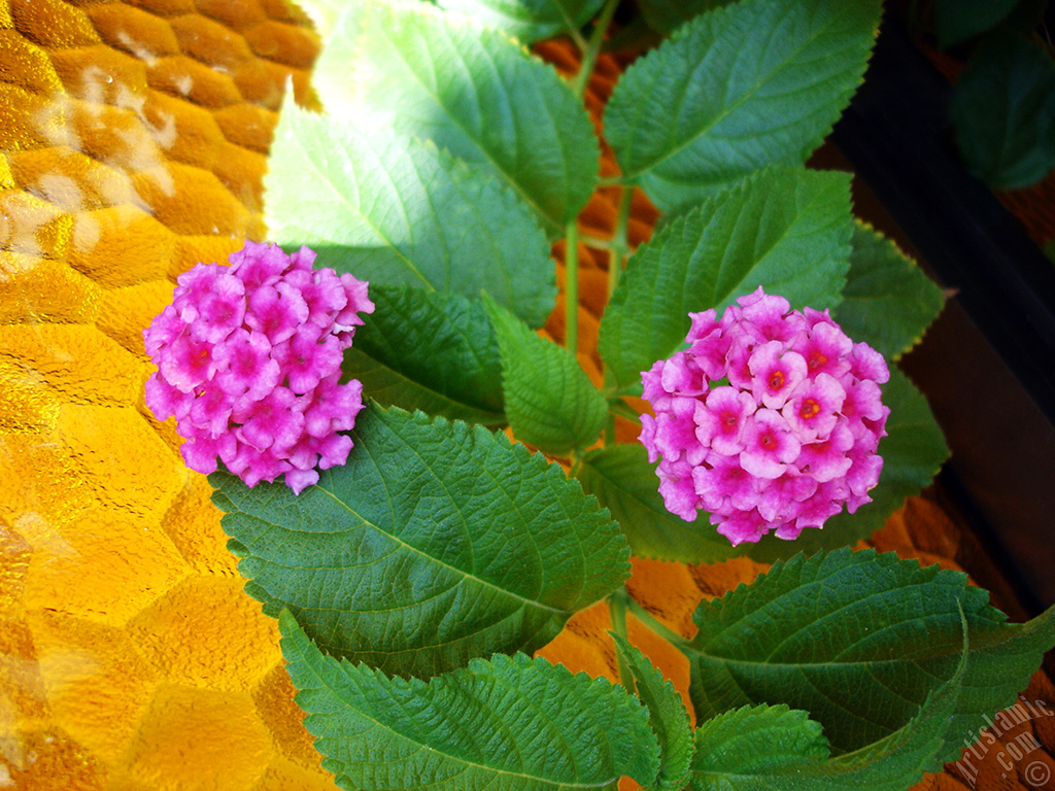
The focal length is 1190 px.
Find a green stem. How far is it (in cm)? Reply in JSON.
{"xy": [572, 287], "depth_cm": 21.3}
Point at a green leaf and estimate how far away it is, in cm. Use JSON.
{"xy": [426, 544], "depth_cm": 16.3}
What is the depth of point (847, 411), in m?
0.160
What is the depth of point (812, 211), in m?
0.181
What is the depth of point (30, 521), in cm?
15.5
